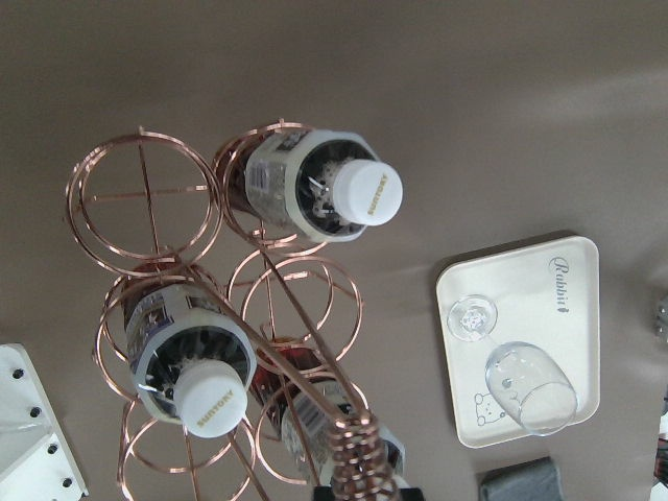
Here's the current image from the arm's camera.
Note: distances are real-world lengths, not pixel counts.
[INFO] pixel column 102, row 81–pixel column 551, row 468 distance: 81 cm
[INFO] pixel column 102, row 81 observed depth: 51 cm
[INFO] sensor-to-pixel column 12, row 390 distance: 57 cm
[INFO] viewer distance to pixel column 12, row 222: 54 cm
